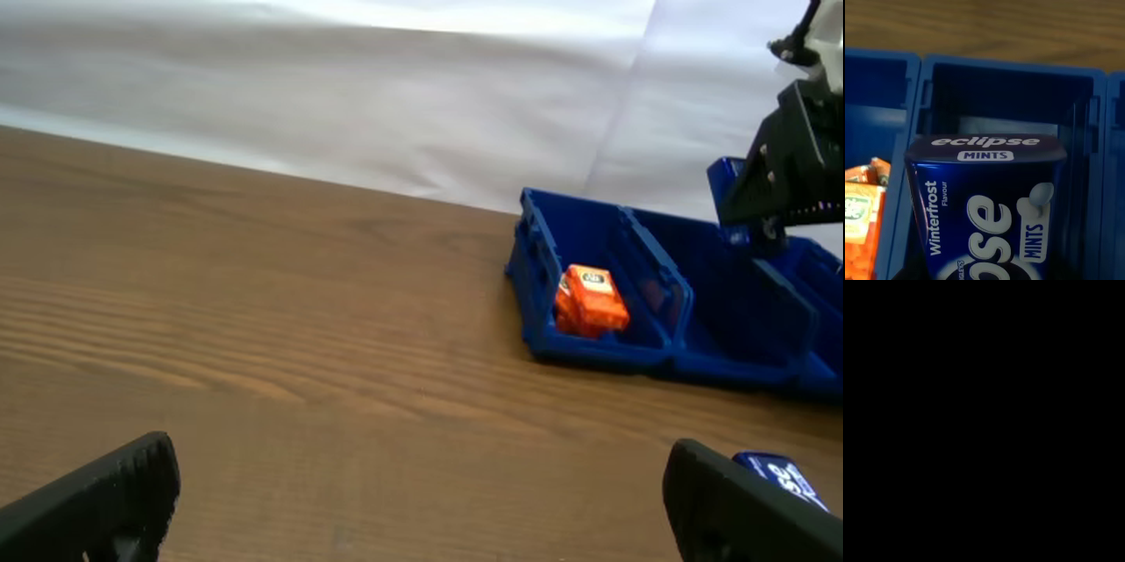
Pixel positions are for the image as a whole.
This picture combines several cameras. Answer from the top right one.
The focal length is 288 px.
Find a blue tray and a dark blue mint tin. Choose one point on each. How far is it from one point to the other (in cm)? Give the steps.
Blue tray: at (1100, 83), depth ≈ 15.3 cm
Dark blue mint tin: at (988, 218), depth ≈ 6.3 cm
Offset across the image ≈ 7.9 cm
Depth offset = 15.3 − 6.3 = 9.0 cm
Total distance = √(offset across the image² + depth offset²) = √(7.9² + 9.0²) = 12.0 cm
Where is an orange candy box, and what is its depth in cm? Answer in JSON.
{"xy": [847, 232], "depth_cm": 17.0}
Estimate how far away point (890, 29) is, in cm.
24.9
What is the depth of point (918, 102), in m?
0.15
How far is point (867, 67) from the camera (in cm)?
16.8
